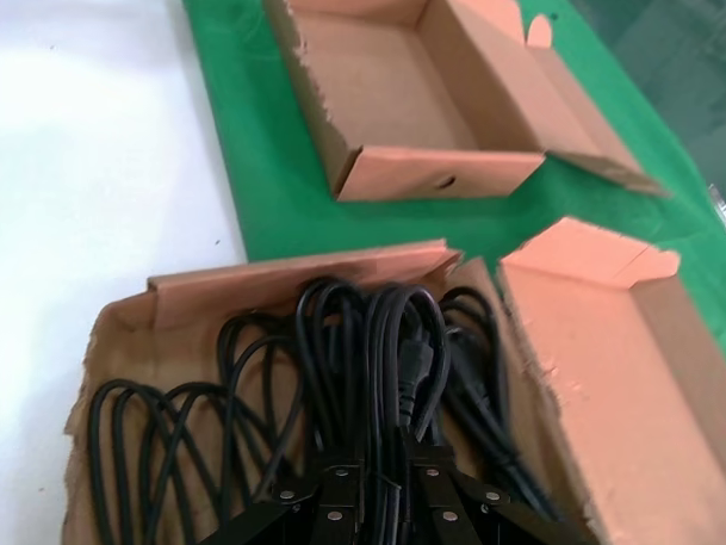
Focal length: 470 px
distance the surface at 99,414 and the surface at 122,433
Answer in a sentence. That's roughly 0.014m.
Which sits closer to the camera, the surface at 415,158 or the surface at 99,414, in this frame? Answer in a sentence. The surface at 99,414 is closer to the camera.
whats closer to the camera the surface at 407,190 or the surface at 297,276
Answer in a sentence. It looks like the surface at 297,276 is nearer.
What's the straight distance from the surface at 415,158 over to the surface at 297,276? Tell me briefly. 0.129m
